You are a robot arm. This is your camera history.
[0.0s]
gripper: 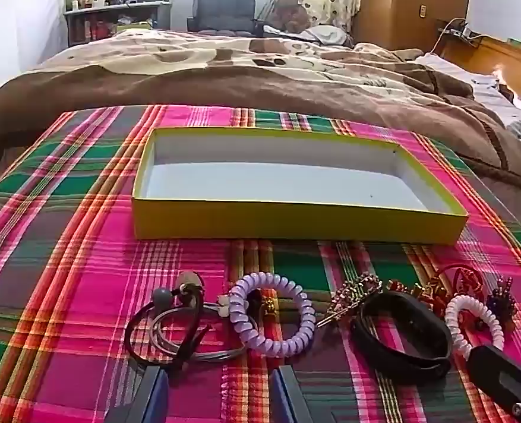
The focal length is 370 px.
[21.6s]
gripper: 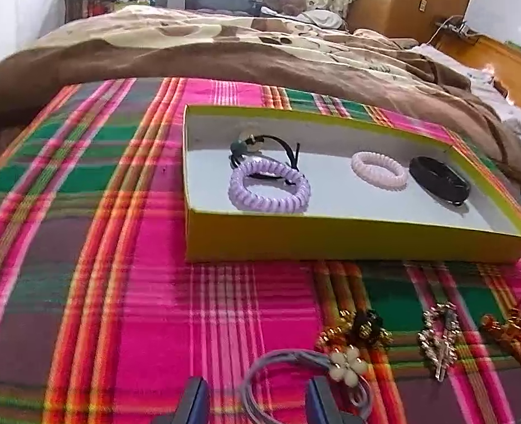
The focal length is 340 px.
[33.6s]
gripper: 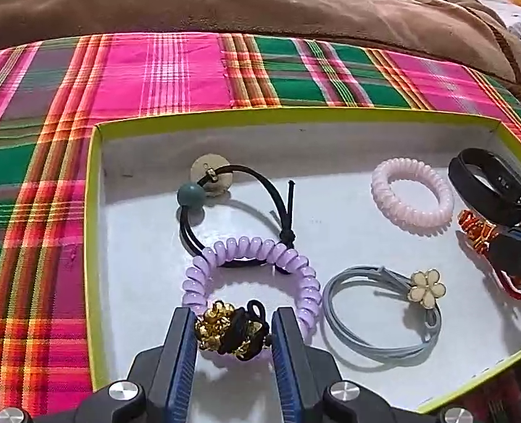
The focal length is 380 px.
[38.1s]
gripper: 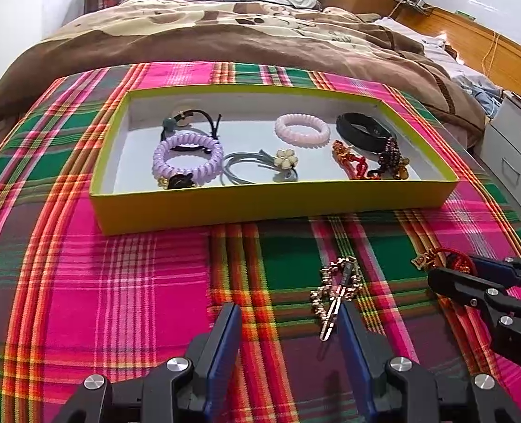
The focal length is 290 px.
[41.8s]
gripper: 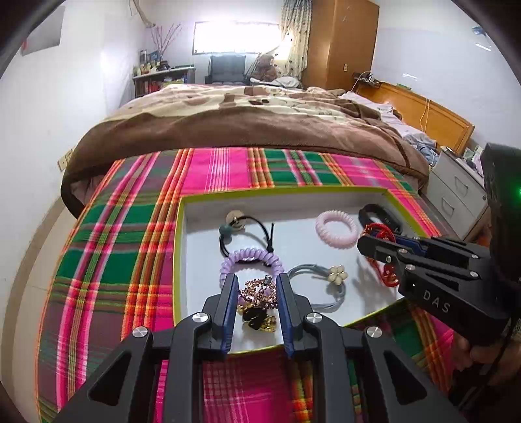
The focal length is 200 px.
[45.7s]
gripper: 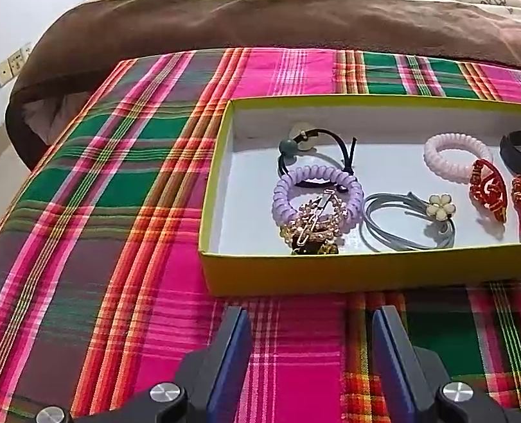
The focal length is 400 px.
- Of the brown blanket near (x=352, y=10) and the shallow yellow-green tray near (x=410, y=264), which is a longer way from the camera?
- The brown blanket, by depth.
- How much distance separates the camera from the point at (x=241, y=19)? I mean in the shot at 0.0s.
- Roughly 2.601 metres from the viewpoint.
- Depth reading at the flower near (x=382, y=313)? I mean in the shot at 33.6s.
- Roughly 0.155 metres.
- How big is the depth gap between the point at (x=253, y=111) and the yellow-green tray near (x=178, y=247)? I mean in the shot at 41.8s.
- Roughly 0.582 metres.
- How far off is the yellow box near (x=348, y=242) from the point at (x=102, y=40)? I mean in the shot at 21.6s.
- About 0.837 metres apart.
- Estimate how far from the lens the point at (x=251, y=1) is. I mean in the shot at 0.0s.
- 2.561 metres.
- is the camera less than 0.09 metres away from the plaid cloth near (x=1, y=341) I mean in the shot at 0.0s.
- nope
